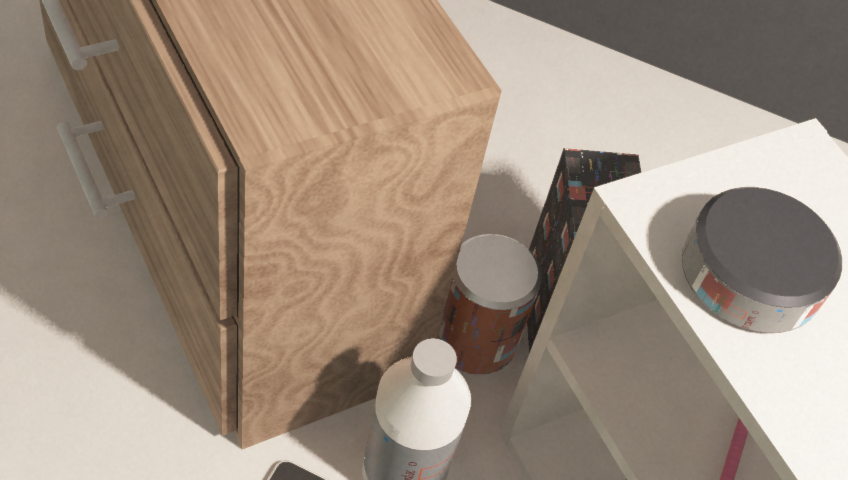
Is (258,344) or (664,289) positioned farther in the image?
(258,344)

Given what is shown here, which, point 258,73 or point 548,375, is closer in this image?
point 258,73

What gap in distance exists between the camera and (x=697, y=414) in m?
0.80

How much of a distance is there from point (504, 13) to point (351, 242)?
23.24 inches

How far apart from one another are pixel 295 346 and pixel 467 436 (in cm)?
19.7

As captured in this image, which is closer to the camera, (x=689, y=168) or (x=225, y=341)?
(x=689, y=168)

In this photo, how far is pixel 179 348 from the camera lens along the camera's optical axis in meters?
0.96

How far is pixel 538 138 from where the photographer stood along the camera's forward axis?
3.817 ft

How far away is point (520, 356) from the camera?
100.3 cm

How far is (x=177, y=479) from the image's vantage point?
0.89m

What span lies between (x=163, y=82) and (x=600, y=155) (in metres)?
0.38

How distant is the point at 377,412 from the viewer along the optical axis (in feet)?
2.71

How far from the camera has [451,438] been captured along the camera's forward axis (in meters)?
0.82

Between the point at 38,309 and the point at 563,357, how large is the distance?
452 millimetres

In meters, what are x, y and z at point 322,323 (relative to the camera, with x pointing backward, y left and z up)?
(-0.820, 0.072, -0.059)

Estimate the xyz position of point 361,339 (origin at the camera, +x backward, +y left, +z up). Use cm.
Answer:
(-86.7, 4.7, -7.5)

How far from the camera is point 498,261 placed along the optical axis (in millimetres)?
924
